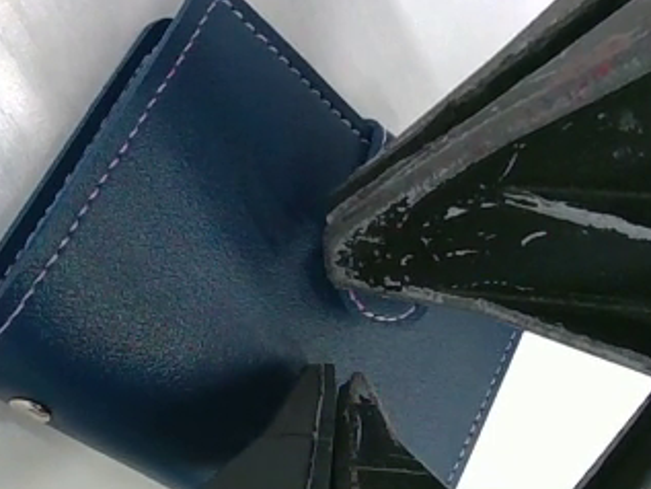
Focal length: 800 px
more remote of pixel 356,142 and pixel 97,270: pixel 356,142
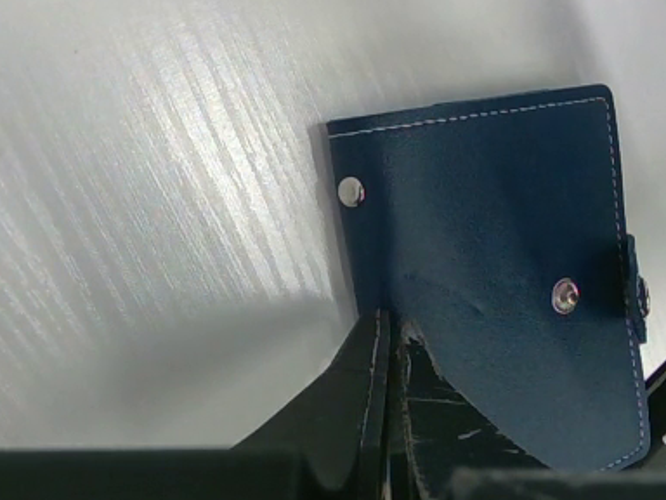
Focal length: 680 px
more remote of pixel 78,228 and pixel 484,124: pixel 484,124
